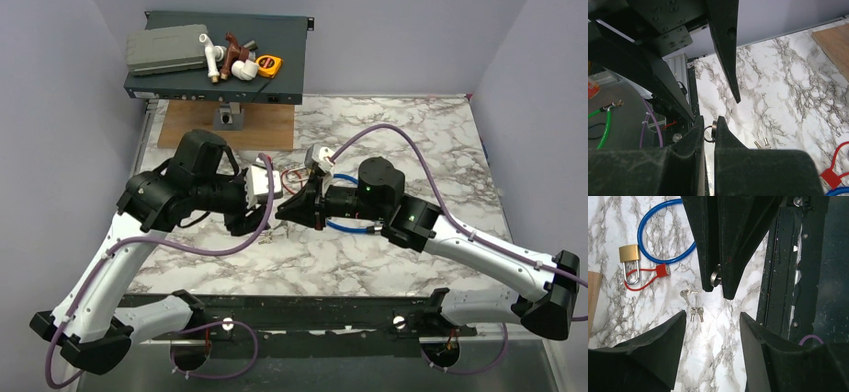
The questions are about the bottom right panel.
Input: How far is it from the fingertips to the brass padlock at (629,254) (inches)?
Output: 16.4 inches
